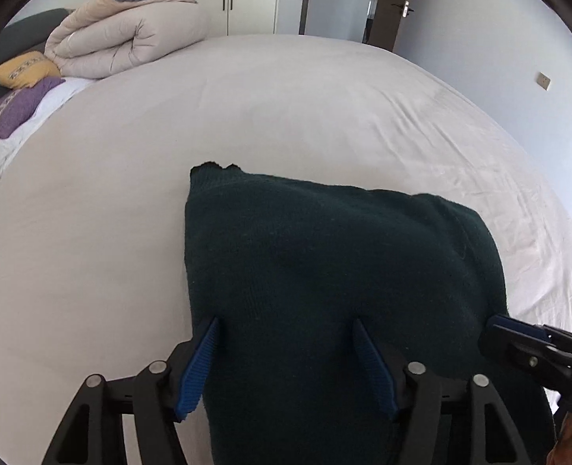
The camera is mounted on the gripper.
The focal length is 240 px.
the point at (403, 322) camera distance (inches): 4.3
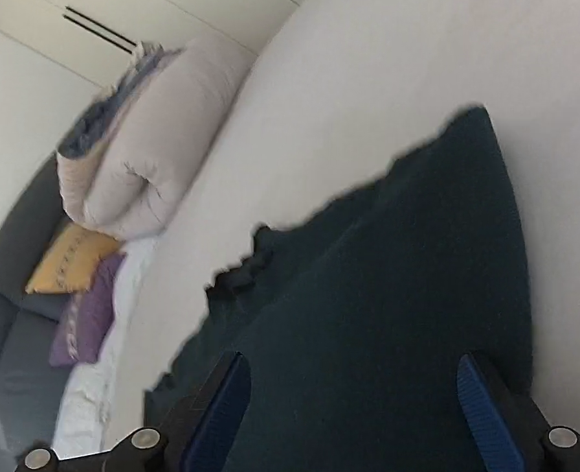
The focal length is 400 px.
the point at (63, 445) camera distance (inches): 45.1
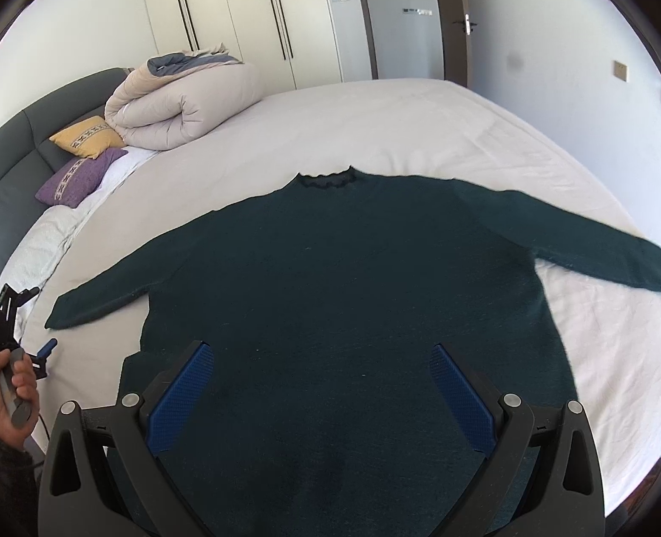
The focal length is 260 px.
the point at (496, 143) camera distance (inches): 22.3
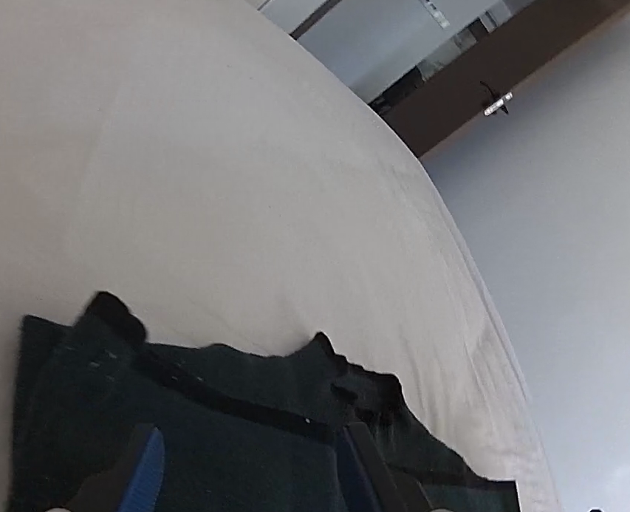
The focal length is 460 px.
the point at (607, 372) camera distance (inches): 51.8
